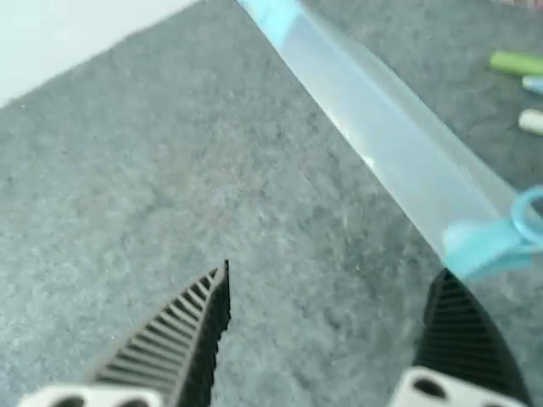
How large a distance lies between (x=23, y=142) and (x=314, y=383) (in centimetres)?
42.2

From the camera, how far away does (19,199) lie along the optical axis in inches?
16.05

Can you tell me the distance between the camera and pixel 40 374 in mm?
307

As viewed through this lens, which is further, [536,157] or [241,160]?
[241,160]

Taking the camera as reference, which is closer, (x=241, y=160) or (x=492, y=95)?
(x=492, y=95)

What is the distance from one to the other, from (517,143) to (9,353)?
424mm

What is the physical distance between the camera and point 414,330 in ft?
0.732

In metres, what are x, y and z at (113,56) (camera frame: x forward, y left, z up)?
(0.463, 0.189, 0.179)

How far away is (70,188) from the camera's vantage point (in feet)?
1.277

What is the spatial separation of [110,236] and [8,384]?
5.63 inches

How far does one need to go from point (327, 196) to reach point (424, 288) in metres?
0.094

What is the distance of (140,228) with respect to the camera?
336 mm

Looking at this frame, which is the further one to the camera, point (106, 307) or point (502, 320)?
point (106, 307)

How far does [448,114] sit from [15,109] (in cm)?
49.5

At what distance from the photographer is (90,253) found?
343mm

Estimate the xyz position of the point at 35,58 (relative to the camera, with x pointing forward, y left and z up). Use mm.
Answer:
(466, 286, 178)

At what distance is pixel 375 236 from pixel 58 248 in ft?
0.945

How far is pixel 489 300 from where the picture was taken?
216 mm

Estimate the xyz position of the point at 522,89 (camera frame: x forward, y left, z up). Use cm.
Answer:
(26.1, -17.2, 7.9)

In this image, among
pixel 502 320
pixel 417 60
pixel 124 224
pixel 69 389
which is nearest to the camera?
pixel 69 389

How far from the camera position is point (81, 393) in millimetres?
71

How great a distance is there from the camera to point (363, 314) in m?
0.237

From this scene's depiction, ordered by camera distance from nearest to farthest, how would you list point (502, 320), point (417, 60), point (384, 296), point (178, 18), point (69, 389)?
point (69, 389) < point (502, 320) < point (384, 296) < point (417, 60) < point (178, 18)
